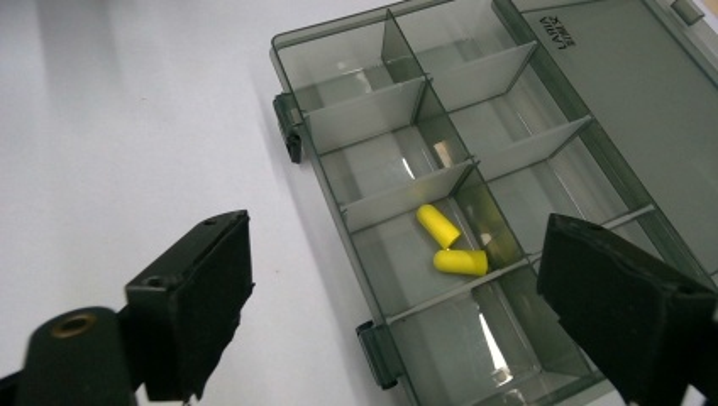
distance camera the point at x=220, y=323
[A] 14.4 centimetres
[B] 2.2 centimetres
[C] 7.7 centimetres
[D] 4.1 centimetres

[C]

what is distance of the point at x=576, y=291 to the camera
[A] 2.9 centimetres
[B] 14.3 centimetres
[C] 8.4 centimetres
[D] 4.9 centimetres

[C]

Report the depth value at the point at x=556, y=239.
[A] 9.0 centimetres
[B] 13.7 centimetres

[A]

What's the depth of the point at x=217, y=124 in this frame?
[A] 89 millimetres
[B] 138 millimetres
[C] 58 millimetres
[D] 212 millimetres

[D]

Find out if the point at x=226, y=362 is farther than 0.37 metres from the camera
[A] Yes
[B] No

[B]

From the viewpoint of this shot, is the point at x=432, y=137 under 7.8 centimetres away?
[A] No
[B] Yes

[A]

